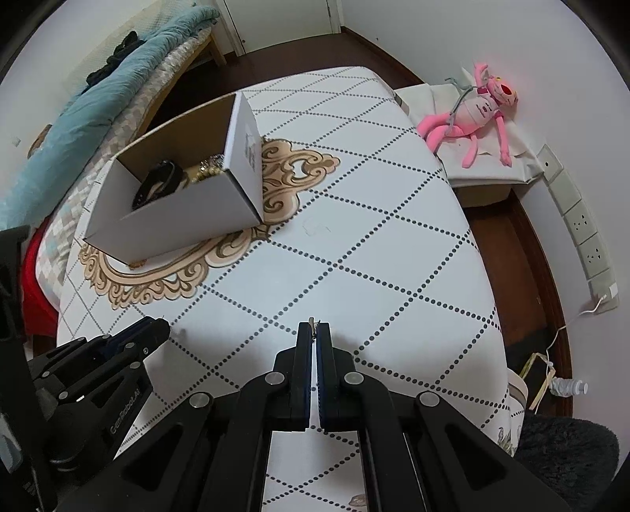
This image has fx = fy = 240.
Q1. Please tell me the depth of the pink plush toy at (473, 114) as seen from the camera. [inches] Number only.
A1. 17.9

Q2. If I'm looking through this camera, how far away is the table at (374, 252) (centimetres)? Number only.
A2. 17.8

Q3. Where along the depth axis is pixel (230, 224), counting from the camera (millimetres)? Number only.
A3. 193

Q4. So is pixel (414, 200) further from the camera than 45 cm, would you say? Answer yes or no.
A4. no

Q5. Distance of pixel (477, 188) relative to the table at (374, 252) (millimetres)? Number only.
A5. 521

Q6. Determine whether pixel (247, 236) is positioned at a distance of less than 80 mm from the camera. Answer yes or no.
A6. no

